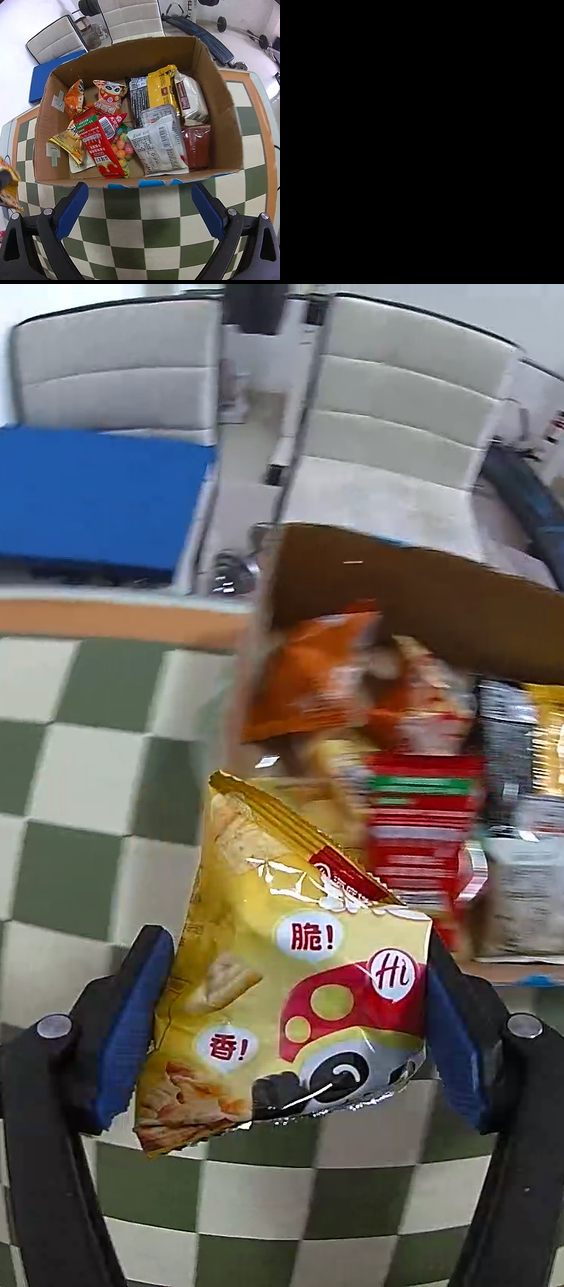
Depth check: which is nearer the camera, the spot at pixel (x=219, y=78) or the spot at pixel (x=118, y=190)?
The spot at pixel (x=219, y=78)
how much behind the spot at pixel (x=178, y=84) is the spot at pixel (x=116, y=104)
0.036 meters
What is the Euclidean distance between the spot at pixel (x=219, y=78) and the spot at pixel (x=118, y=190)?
0.268 meters
